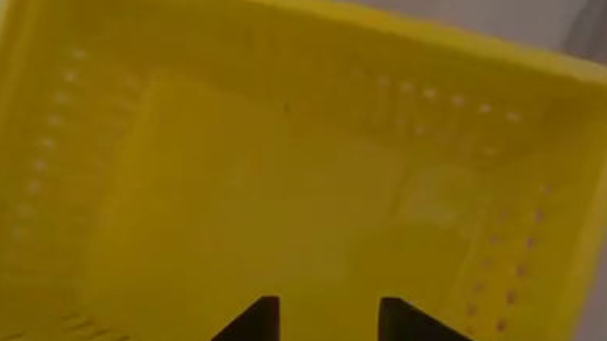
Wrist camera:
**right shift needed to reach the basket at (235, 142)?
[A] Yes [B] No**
[B] No

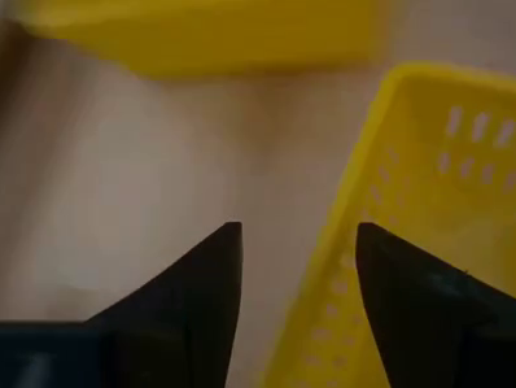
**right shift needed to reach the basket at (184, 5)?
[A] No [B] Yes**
[A] No

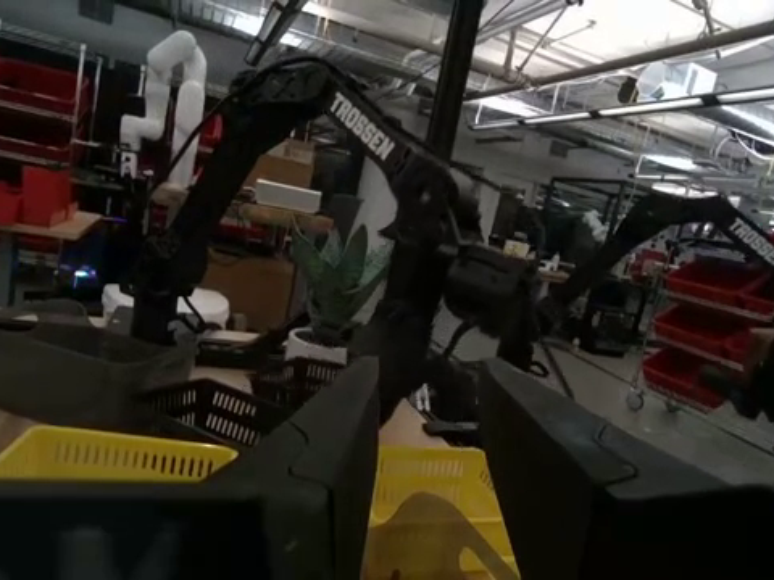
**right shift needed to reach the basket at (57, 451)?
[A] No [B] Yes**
[A] No

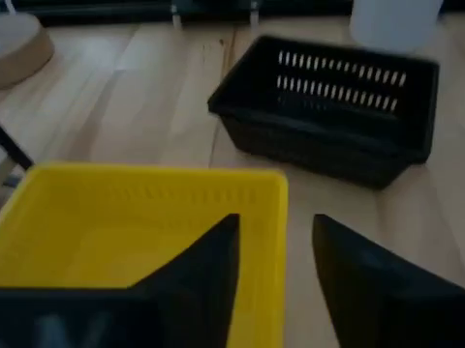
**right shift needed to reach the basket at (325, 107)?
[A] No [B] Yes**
[B] Yes

